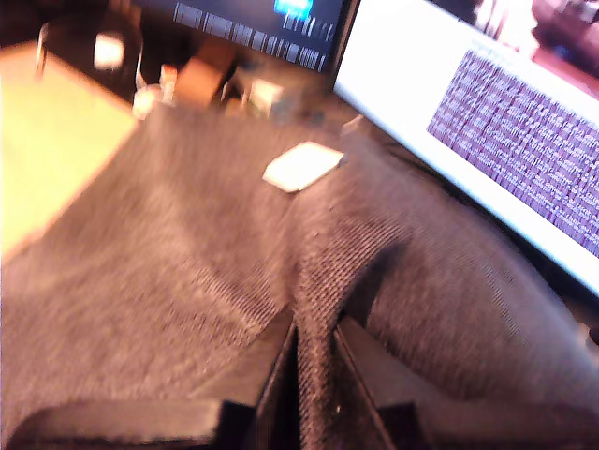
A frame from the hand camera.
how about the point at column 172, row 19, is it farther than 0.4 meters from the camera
yes
